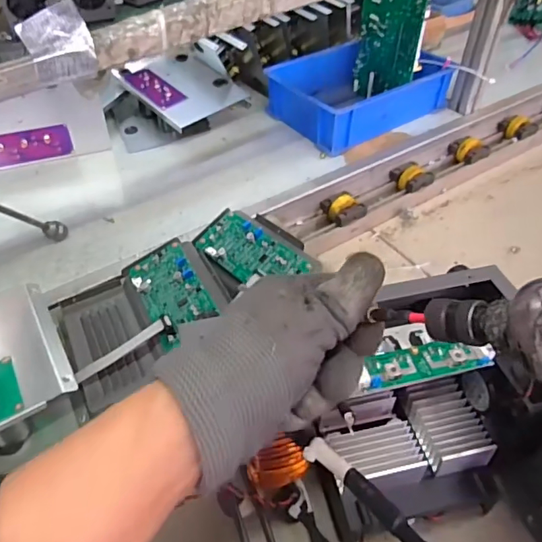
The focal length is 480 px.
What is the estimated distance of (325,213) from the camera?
745 millimetres

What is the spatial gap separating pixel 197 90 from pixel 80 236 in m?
0.34

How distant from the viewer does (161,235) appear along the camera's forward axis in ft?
2.14

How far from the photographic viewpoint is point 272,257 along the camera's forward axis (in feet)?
1.84

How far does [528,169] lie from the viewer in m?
0.93

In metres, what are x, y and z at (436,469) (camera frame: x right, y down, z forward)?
(0.129, 0.152, 0.403)

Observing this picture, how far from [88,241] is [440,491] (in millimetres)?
494

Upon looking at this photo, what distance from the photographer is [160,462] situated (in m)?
0.20

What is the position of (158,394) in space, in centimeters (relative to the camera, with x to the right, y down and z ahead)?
(-4.7, 5.0, 20.6)

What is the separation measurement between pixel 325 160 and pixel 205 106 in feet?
0.73

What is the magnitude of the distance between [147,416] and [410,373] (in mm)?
220

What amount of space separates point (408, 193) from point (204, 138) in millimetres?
363

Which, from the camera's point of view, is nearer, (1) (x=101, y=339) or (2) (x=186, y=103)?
(1) (x=101, y=339)

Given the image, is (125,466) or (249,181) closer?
(125,466)

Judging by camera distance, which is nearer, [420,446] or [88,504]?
[88,504]

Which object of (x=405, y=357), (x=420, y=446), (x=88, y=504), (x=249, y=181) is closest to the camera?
(x=88, y=504)

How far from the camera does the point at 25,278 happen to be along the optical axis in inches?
23.72

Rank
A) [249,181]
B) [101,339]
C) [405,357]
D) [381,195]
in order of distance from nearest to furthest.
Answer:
[405,357], [101,339], [249,181], [381,195]

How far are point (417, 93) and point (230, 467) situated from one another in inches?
31.33

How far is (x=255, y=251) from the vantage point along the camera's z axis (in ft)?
1.88

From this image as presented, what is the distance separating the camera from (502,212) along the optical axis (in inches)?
33.61

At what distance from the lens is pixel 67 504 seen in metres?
0.18

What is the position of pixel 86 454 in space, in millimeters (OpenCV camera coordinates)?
(-72, 70, 194)
